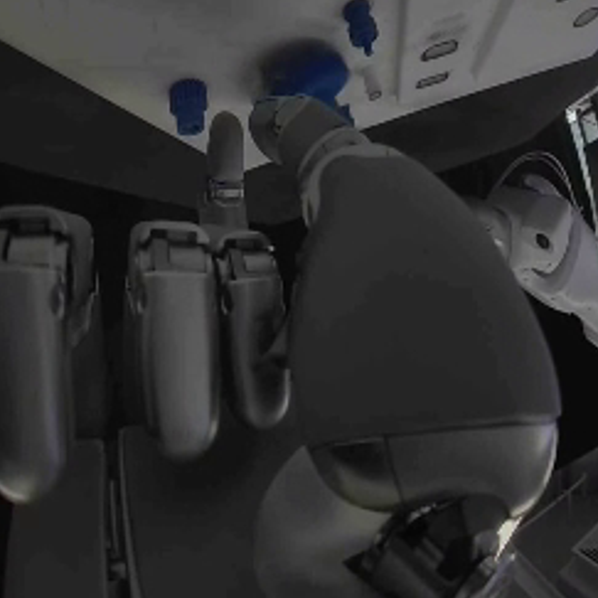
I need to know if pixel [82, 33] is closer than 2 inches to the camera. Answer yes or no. no
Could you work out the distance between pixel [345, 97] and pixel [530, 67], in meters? 0.180 meters
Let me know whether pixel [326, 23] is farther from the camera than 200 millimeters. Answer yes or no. no
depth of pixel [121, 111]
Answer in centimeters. 16.2 centimeters
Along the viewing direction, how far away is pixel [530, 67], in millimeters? 219 millimeters
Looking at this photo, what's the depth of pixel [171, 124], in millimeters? 189 millimeters
